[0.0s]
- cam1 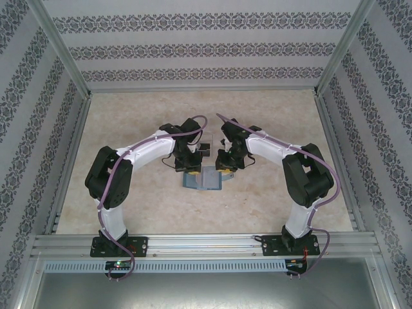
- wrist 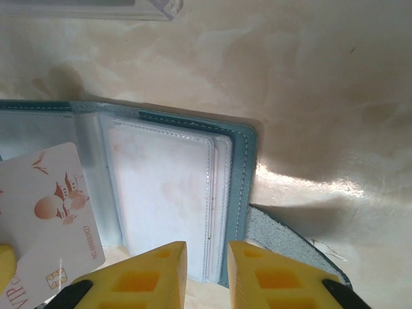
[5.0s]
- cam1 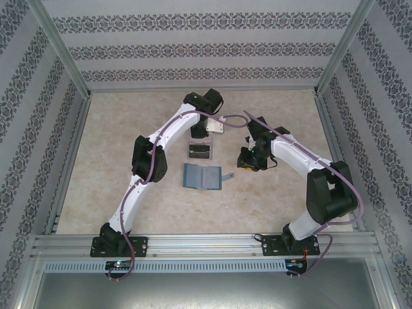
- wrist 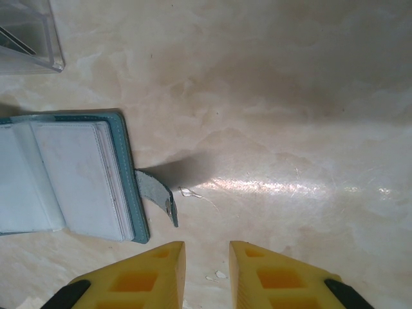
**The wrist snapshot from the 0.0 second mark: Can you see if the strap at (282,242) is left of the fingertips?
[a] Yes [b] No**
[b] No

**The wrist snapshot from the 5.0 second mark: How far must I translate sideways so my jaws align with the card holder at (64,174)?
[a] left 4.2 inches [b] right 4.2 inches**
[a] left 4.2 inches

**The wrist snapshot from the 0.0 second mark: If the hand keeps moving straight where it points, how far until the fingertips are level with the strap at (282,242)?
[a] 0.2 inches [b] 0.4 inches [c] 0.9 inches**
[c] 0.9 inches

